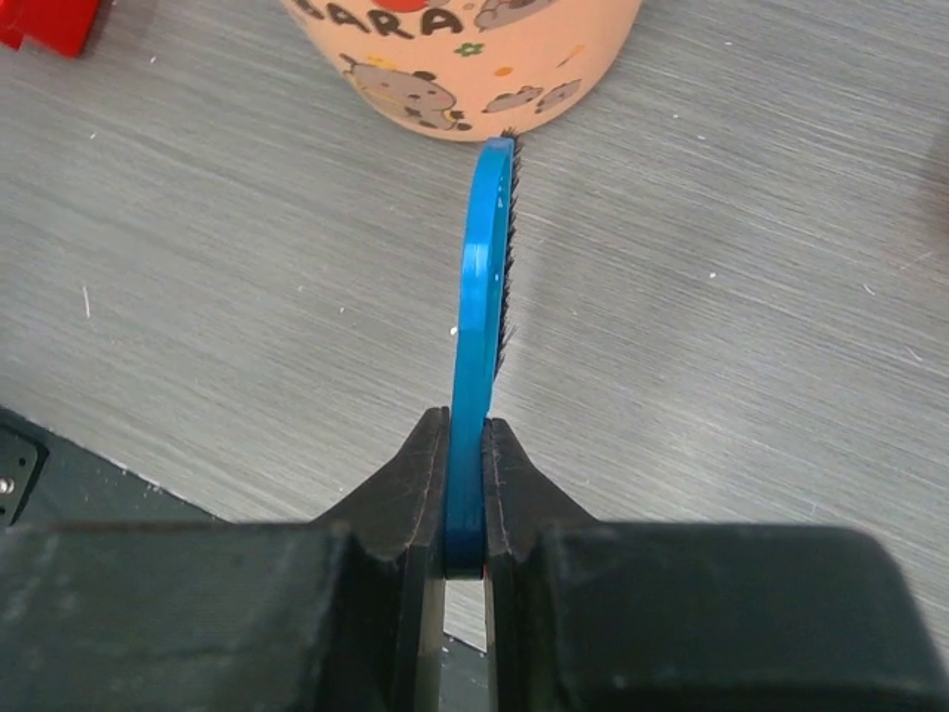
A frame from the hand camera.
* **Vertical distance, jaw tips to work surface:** 0.241 meters
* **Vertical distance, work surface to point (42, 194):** 0.000 meters
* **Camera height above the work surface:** 0.389 meters
